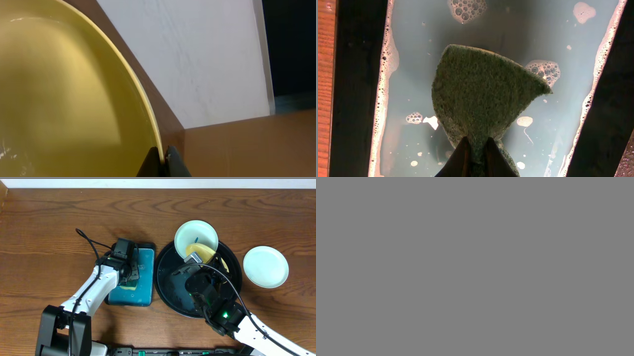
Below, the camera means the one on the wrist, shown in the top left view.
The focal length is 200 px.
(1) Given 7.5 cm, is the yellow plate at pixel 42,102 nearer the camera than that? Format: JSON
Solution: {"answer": false}
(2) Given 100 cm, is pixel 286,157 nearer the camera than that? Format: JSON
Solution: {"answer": true}
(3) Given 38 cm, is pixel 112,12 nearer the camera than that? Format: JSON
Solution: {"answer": false}
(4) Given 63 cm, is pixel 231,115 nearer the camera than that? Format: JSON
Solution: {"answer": false}
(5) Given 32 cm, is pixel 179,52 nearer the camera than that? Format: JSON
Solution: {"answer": false}
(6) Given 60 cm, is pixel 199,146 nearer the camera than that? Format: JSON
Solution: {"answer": false}
